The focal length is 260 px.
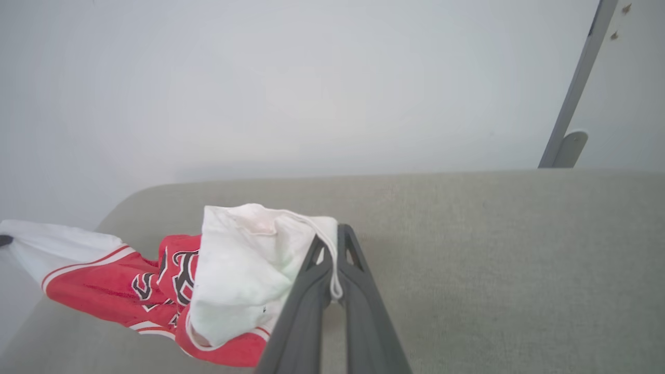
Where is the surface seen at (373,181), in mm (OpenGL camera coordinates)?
(68, 8, -417)

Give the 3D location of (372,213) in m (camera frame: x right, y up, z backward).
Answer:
(0.057, -0.038, -0.364)

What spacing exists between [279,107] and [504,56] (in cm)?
39.9

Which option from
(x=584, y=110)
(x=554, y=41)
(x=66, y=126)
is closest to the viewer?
(x=554, y=41)

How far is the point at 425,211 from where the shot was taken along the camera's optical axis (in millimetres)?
345

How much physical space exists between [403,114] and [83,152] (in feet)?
3.006

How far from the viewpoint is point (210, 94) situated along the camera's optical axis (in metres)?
0.535

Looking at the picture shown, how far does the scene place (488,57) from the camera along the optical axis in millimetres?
386

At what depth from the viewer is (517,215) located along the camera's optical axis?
0.312 m

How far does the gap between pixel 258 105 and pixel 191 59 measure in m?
0.144

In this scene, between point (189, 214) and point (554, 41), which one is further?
point (189, 214)

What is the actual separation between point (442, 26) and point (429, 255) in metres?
0.325

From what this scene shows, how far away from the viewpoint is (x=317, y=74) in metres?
0.463

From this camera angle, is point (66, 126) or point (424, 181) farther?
point (66, 126)

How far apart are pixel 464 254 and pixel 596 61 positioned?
16.00 inches

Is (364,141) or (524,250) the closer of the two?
(524,250)

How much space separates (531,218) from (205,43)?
57.0 centimetres

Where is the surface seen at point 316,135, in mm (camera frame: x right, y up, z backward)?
(-34, 111, -566)

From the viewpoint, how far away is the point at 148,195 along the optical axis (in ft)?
1.907

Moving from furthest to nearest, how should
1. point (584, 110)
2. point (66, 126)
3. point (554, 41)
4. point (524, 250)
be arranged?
point (66, 126)
point (584, 110)
point (554, 41)
point (524, 250)

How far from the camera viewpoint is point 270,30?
0.418 m

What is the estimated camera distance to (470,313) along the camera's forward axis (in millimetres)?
249

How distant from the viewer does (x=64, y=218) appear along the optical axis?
0.836 meters
